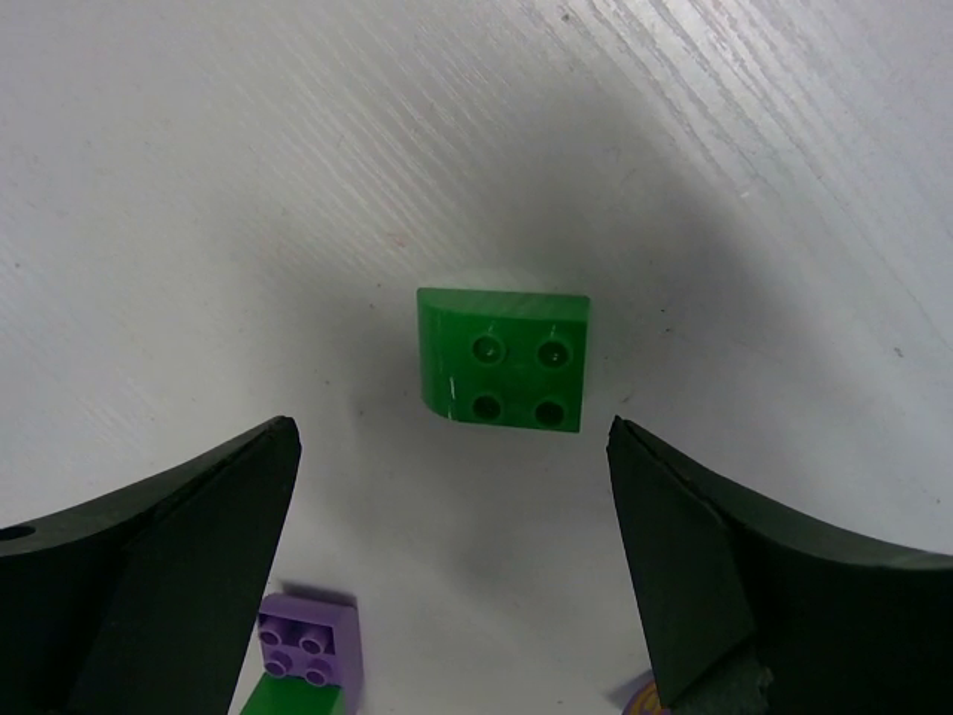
**Question:** If the image were spun a whole turn in its own plane, would the green lego at column 501, row 353 lie to the right or left of the purple lego at column 308, row 636?
1: right
2: left
**Answer:** 1: right

**Question:** Which arrow key, right or left, moves a cursor on this image from the purple lego at column 308, row 636 toward the green lego at column 501, row 353?
1: right
2: left
**Answer:** 1: right

